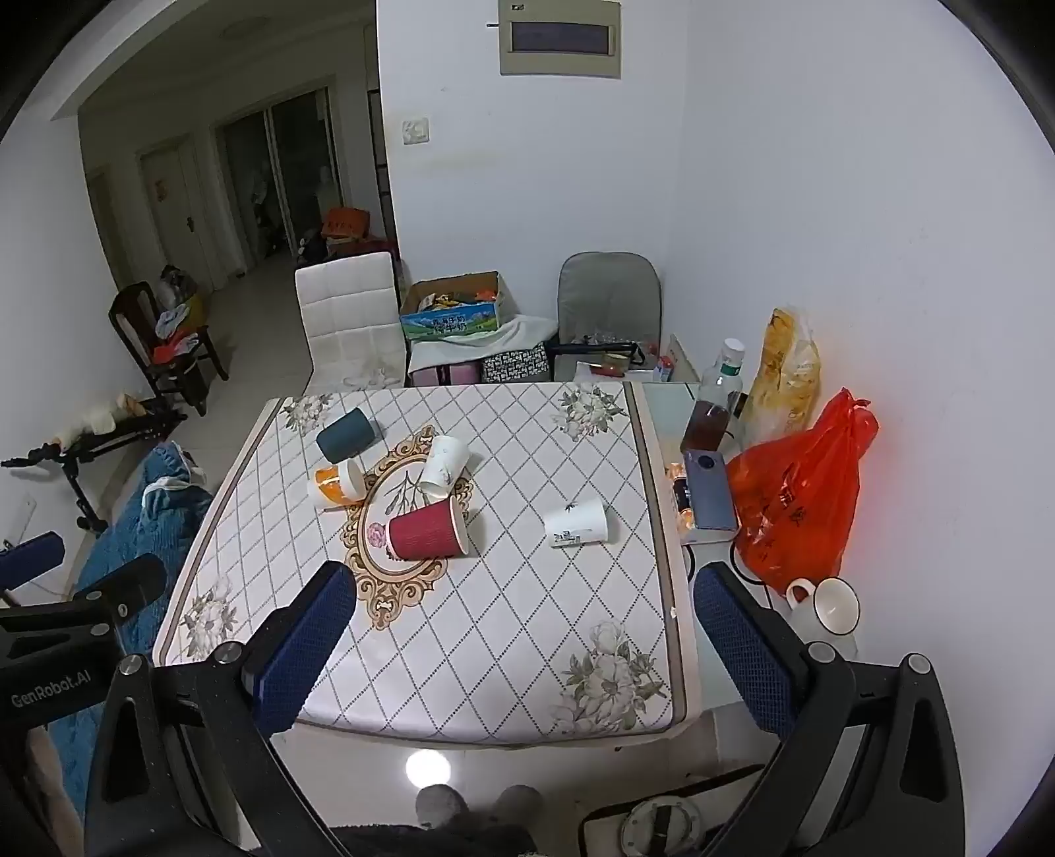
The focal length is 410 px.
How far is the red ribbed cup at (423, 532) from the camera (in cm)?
59.6
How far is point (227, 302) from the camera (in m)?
3.190
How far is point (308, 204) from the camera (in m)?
3.411
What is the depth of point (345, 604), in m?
0.104
